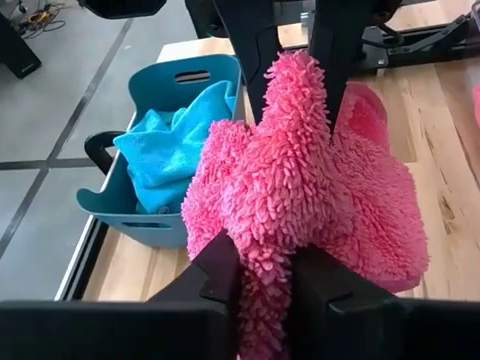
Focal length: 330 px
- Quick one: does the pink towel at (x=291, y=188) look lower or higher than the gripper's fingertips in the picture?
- higher
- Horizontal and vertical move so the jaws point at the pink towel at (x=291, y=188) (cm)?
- right: 0.6 cm / up: 2.6 cm
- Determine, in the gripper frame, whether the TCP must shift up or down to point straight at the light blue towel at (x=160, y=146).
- down
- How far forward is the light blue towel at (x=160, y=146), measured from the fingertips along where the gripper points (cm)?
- roughly 33.3 cm
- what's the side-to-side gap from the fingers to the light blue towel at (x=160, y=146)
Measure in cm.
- left: 10.6 cm
